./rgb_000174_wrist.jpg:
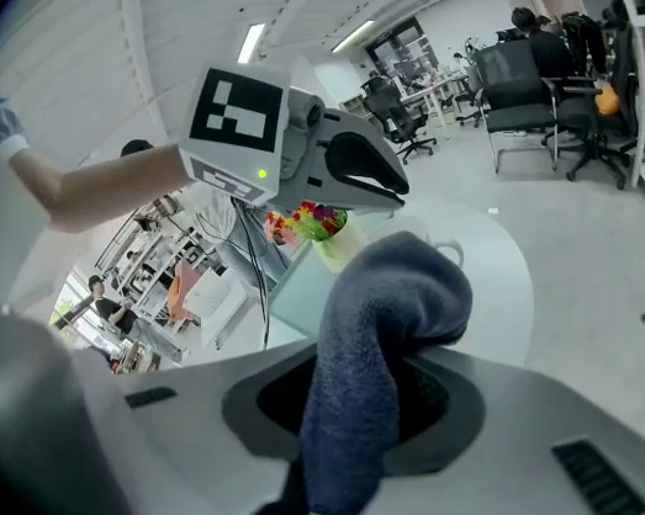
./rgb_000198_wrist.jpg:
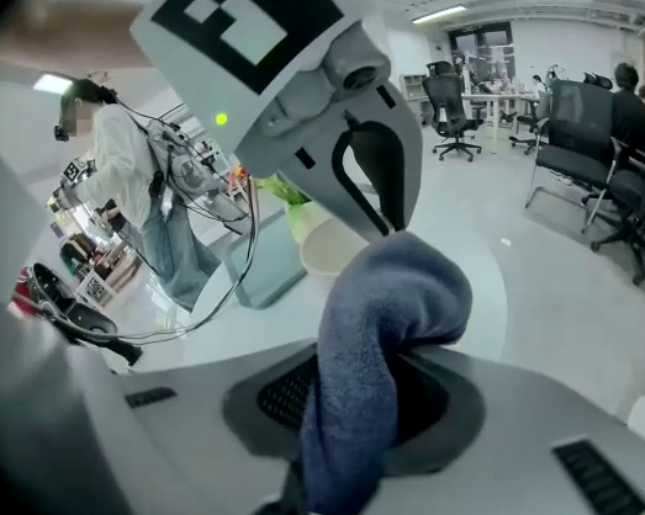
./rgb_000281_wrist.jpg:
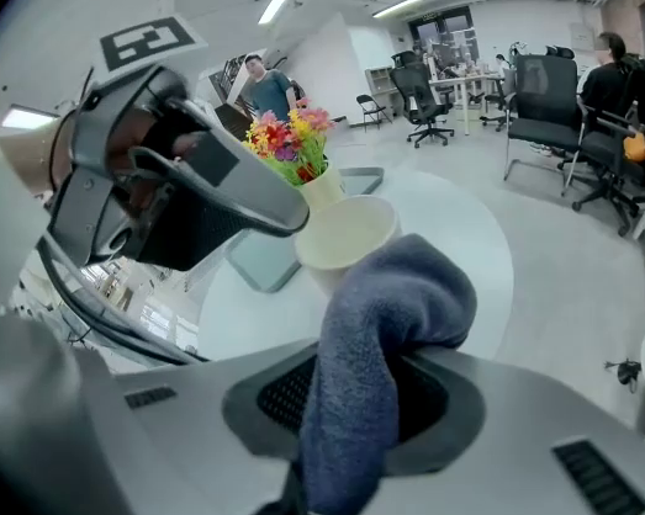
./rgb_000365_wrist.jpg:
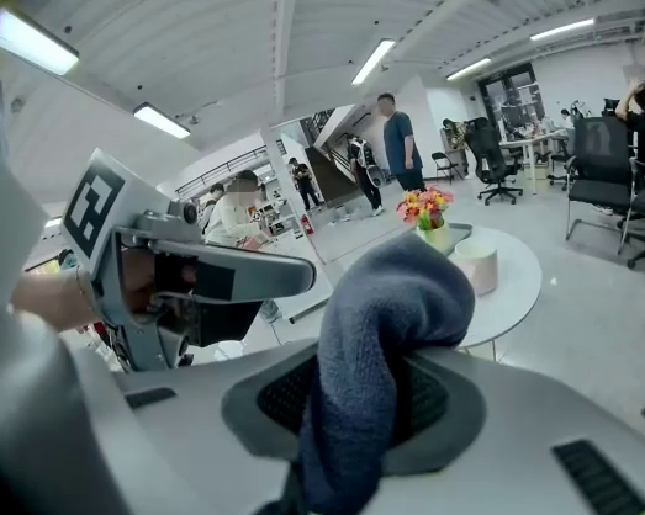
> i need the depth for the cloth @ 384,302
78 mm.
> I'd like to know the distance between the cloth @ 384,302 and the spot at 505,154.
2919 mm.
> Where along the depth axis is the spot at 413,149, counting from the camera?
1765 mm.
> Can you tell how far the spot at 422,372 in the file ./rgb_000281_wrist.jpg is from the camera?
67 mm.
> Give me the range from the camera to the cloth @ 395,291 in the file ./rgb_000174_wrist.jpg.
84 mm.
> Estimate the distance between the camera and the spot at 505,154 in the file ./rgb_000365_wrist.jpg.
1465 mm.
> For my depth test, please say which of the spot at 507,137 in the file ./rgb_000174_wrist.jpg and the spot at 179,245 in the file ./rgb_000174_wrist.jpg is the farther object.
The spot at 179,245 in the file ./rgb_000174_wrist.jpg.
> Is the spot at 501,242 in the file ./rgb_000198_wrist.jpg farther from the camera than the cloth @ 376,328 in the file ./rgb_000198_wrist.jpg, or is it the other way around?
The spot at 501,242 in the file ./rgb_000198_wrist.jpg.
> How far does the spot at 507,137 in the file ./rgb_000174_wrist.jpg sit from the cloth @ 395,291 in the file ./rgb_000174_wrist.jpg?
2407 mm.
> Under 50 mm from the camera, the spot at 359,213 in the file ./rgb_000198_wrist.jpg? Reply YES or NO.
NO.
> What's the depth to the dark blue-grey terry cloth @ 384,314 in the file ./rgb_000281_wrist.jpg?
78 mm.
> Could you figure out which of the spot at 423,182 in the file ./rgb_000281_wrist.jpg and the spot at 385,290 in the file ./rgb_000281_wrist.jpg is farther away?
The spot at 423,182 in the file ./rgb_000281_wrist.jpg.
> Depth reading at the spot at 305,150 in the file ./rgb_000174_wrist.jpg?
136 mm.
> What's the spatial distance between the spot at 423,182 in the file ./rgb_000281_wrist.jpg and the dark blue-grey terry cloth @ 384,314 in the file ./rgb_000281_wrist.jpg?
289 mm.
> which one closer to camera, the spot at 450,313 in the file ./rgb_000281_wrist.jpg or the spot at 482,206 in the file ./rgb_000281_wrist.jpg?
The spot at 450,313 in the file ./rgb_000281_wrist.jpg.
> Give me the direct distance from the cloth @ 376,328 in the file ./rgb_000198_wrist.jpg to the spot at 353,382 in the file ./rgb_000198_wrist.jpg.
25 mm.
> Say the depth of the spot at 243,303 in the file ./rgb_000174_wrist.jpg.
1293 mm.
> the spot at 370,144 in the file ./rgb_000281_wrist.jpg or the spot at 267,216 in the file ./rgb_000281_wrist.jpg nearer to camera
The spot at 267,216 in the file ./rgb_000281_wrist.jpg.
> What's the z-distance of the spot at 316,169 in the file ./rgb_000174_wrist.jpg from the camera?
148 mm.
